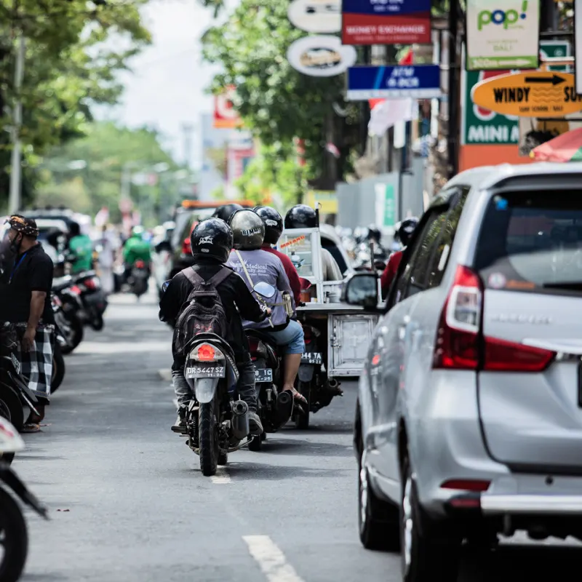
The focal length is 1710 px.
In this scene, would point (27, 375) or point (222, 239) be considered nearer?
point (222, 239)

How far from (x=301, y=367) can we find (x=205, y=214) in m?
13.8

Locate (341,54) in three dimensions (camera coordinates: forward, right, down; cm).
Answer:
(3247, 96, -449)

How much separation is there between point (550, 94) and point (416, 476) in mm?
12784

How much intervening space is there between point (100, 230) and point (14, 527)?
3383 centimetres

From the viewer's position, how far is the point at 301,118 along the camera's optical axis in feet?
160

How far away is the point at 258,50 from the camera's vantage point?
4809cm

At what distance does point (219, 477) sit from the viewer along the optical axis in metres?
10.7

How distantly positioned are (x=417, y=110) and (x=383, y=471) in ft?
98.7

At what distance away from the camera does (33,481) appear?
10.6 m

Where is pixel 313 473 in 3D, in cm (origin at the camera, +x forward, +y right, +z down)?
(1101, 14, 117)

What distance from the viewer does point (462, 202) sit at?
662 cm

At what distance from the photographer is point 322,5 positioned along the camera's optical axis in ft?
107

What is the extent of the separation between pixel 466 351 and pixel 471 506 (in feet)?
1.79

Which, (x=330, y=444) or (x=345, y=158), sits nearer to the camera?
(x=330, y=444)

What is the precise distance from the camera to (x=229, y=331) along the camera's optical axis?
10.9 m

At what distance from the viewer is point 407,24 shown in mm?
24484

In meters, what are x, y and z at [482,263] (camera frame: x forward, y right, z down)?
(6.16, 0.69, -0.10)

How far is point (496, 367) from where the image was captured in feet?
19.7

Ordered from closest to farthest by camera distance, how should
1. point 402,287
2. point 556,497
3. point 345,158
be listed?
point 556,497 → point 402,287 → point 345,158

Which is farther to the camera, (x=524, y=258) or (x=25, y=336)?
(x=25, y=336)

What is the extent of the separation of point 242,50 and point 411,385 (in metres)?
43.0

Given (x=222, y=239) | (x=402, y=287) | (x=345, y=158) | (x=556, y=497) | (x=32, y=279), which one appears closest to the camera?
(x=556, y=497)
